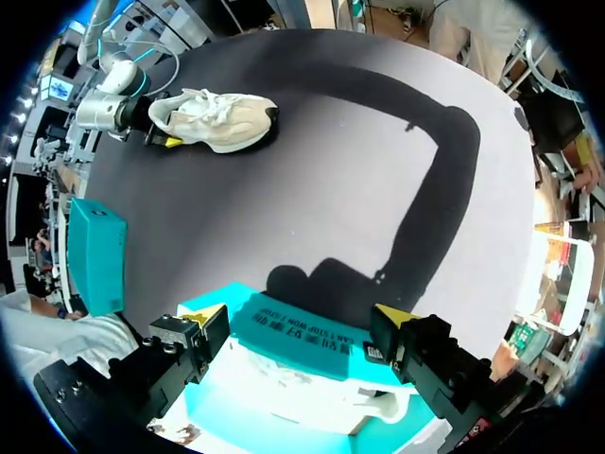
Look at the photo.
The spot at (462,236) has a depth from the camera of 25.6 centimeters.
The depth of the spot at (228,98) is 25.9 centimeters.
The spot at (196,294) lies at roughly 35.5 centimeters from the camera.
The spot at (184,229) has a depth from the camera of 36.3 centimeters.
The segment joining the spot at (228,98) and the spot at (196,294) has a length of 37.2 centimeters.
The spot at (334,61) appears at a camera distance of 30.5 centimeters.
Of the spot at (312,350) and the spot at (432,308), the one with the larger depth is the spot at (432,308).
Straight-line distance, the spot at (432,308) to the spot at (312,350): 21.7 centimeters.
